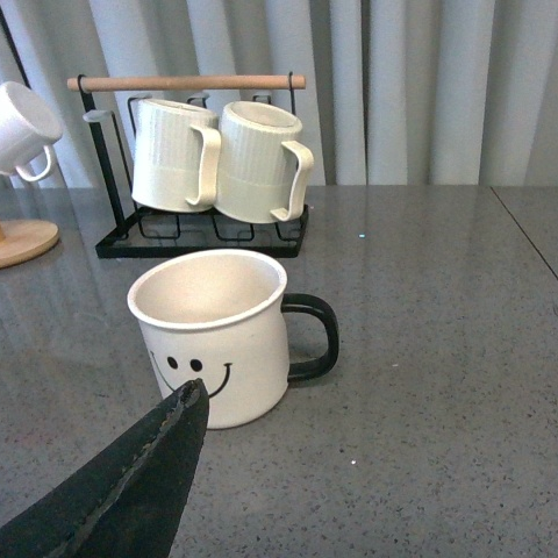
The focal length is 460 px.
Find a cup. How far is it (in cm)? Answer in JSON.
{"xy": [209, 307], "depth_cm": 33.5}
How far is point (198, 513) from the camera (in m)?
0.25
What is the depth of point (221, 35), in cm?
61.2
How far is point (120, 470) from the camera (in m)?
0.07
